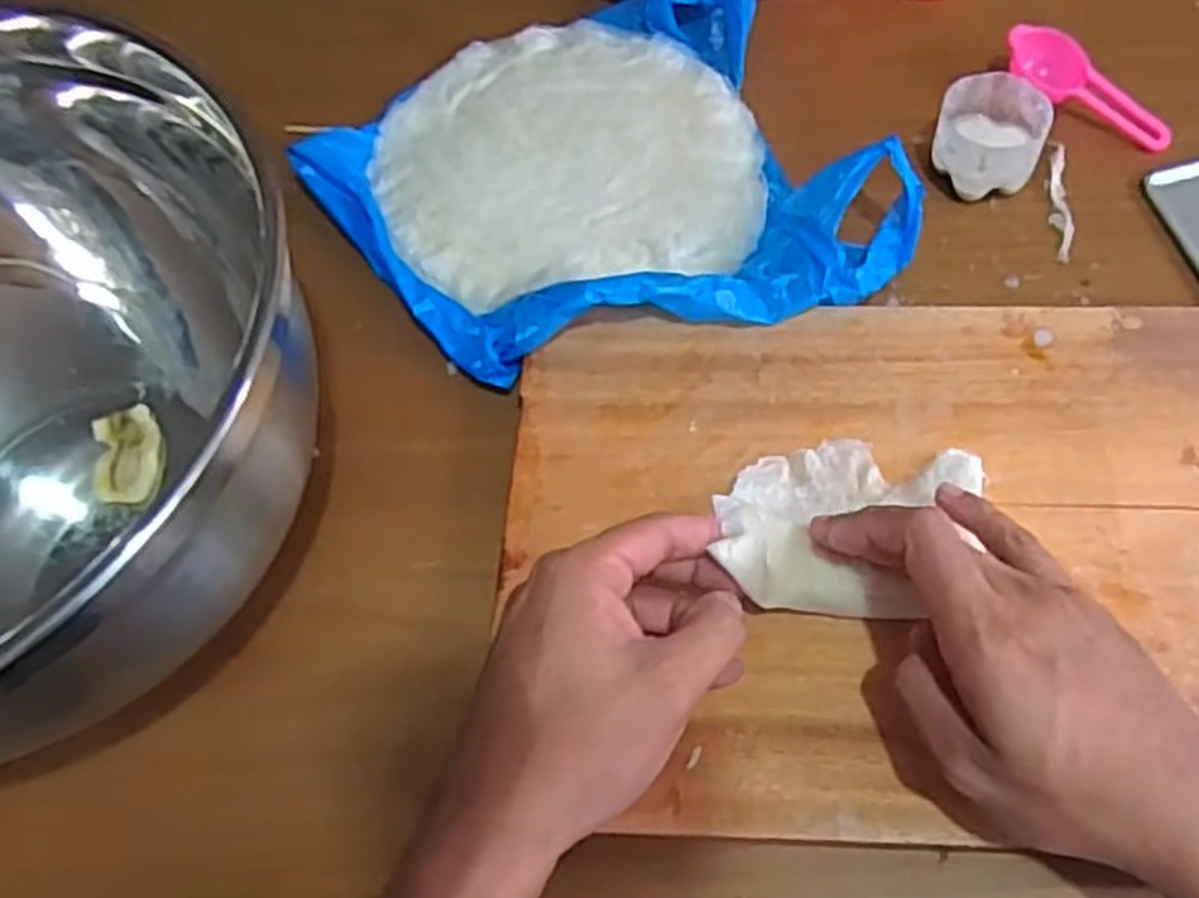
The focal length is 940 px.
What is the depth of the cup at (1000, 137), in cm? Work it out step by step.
Edges: (982, 73), (982, 200)
Physical size ≈ 6.9 cm
Apparent size = 200 − 73 = 127 px
Depth = focal length × physical size / apparent size = 940 × 6.9 / 127 = 51.1 cm
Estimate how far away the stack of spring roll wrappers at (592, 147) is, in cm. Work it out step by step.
Edges: (370, 165), (763, 165)
Physical size ≈ 22.1 cm
Apparent size = 763 − 370 = 393 px
Depth = focal length × physical size / apparent size = 940 × 22.1 / 393 = 52.9 cm
